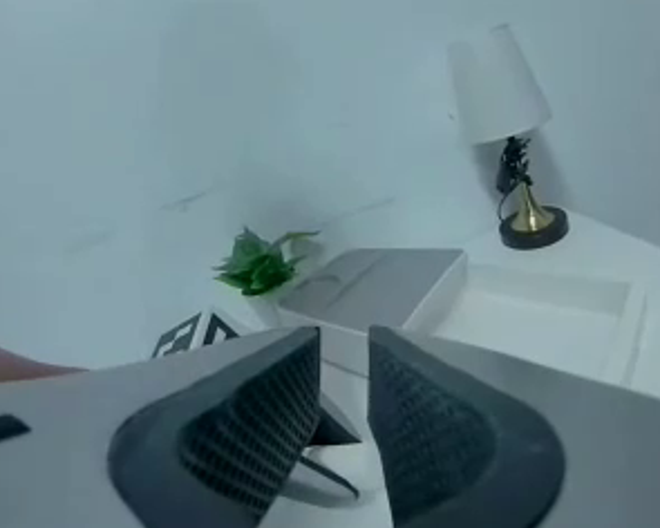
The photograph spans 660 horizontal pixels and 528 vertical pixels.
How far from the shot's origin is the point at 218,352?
0.102 metres

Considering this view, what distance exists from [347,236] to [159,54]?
21.73 inches

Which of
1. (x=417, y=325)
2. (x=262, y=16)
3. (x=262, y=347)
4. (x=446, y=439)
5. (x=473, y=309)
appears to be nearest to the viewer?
(x=446, y=439)

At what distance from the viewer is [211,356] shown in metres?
0.099

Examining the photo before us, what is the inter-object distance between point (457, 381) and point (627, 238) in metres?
0.575

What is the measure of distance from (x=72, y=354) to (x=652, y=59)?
1.733m

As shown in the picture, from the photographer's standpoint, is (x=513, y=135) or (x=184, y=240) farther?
(x=184, y=240)

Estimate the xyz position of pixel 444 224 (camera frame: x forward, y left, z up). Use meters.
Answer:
(0.686, -0.239, 0.075)

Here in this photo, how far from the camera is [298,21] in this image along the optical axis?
53.4 cm

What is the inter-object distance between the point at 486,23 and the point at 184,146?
68.2cm

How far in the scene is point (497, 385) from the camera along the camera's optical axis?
0.077 metres

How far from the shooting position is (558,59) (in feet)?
1.768

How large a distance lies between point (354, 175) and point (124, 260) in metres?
0.572

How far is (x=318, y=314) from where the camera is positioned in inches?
19.66

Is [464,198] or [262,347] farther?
[464,198]

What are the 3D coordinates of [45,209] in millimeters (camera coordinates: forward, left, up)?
(712, 716, 91)

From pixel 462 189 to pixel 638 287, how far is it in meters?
0.411

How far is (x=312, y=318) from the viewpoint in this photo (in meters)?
0.499

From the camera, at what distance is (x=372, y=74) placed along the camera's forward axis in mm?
572

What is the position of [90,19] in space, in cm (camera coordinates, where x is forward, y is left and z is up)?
(53.2, 55.8, 50.5)

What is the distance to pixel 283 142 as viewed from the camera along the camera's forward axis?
0.629 meters

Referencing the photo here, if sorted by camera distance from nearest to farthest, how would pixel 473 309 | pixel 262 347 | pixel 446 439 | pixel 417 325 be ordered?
pixel 446 439, pixel 262 347, pixel 417 325, pixel 473 309

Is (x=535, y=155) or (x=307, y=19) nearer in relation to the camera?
(x=307, y=19)
